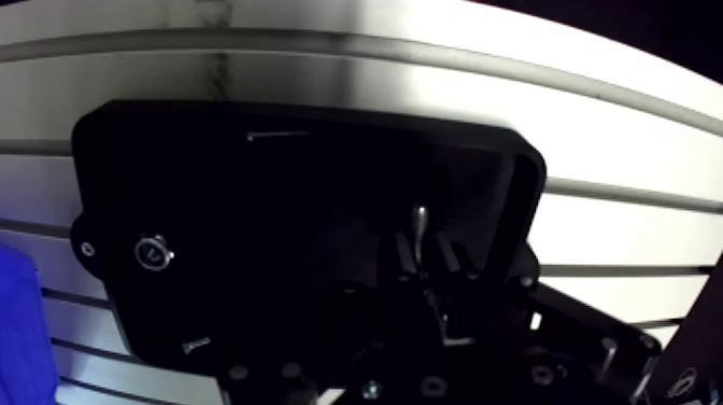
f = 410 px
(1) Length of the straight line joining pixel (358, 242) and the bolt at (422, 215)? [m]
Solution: 0.031
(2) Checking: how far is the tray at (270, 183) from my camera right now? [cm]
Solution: 16.6
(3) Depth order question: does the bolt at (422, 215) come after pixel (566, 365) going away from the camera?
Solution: Yes.
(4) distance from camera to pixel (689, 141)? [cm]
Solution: 16.6
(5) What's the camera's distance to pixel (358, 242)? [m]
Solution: 0.181
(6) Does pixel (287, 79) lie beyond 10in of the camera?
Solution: No.
